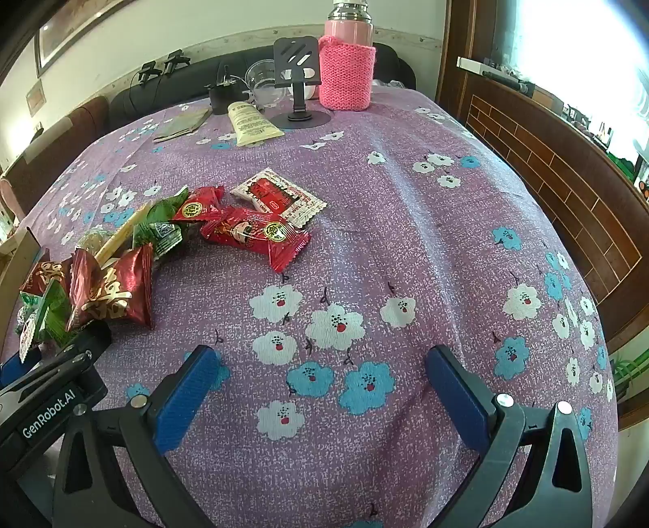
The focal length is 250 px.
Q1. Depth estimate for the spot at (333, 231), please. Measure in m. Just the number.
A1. 0.15

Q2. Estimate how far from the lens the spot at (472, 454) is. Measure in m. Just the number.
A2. 0.07

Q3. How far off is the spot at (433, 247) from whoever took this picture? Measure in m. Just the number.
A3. 0.14

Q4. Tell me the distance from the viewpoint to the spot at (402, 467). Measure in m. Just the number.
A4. 0.08

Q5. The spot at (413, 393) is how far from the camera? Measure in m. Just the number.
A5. 0.10

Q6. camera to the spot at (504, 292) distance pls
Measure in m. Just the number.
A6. 0.12

